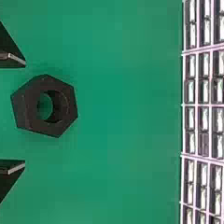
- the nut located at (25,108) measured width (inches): 4
